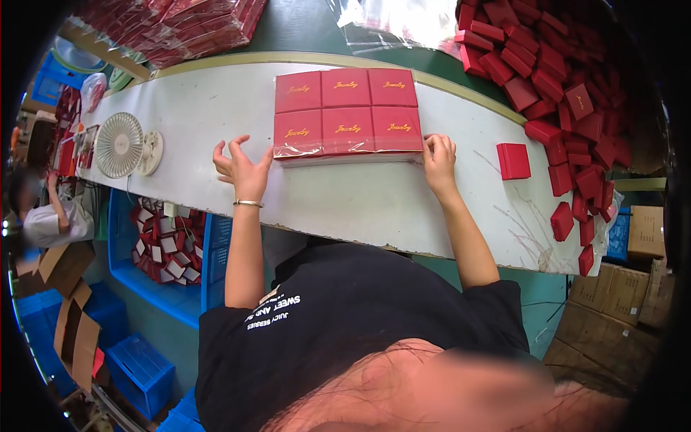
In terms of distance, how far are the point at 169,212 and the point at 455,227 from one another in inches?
28.04

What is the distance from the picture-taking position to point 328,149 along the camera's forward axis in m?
0.377

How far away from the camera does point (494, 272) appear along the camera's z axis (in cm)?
36.1

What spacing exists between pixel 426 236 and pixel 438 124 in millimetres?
259

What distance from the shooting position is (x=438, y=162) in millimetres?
372

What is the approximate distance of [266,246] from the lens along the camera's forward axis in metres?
0.639

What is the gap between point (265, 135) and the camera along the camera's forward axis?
448 mm

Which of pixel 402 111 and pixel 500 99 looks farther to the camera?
pixel 500 99

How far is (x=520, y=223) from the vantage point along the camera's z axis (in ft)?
1.499

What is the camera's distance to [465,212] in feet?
1.223

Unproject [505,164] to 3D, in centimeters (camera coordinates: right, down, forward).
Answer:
(39.7, -13.5, 42.8)

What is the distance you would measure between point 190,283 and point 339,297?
117.5 centimetres

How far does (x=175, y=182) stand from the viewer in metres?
0.459

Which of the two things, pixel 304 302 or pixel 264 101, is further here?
pixel 264 101

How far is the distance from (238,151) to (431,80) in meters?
0.474

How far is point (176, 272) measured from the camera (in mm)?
882

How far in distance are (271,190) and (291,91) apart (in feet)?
0.692

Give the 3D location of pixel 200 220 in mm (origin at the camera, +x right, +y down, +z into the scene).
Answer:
(-719, 4, 946)

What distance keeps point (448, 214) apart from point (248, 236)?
1.200 ft

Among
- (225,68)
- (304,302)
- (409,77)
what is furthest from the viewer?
(225,68)

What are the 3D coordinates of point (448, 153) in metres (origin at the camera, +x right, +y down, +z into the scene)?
(0.201, -0.126, 0.376)

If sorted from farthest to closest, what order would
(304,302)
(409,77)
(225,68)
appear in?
(225,68) → (409,77) → (304,302)
